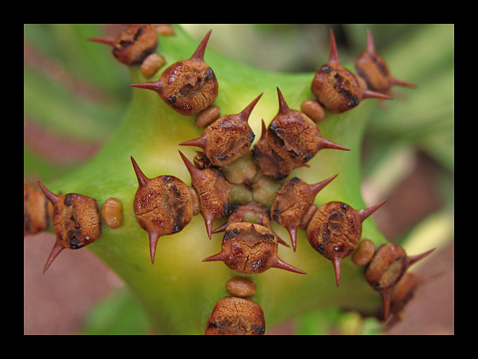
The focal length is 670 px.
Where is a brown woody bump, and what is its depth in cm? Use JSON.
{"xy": [161, 206], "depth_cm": 7.6}
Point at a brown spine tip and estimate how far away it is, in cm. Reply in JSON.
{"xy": [333, 49], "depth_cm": 8.4}
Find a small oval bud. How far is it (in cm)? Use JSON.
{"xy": [241, 287], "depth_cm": 7.8}
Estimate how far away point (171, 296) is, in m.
0.08
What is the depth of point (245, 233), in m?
0.08
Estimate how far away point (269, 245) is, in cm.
7.6
